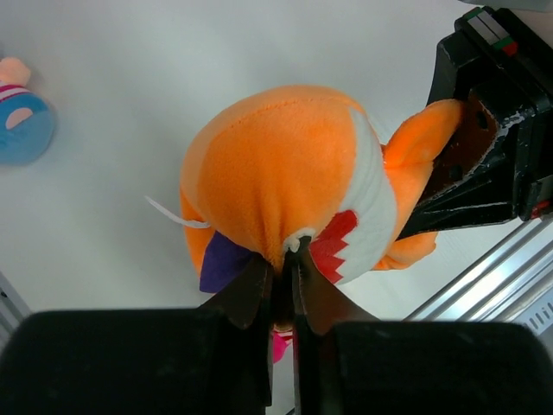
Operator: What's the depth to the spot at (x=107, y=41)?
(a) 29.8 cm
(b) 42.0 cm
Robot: b
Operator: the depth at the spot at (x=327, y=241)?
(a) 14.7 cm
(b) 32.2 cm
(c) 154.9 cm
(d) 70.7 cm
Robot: a
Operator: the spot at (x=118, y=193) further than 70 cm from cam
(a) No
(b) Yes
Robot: a
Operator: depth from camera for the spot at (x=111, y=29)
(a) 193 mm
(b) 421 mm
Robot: b
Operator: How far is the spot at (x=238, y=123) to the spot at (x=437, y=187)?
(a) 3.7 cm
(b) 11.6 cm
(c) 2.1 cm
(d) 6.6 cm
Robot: b
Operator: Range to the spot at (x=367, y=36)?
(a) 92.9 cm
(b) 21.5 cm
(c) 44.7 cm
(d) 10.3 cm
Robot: c
